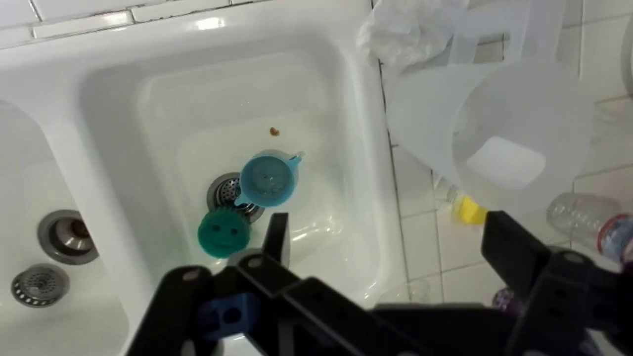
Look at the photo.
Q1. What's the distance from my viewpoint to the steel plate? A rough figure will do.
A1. Steel plate not found.

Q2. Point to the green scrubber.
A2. (223, 233)

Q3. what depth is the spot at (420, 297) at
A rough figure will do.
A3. 604 mm.

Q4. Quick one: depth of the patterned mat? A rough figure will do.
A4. Not in view.

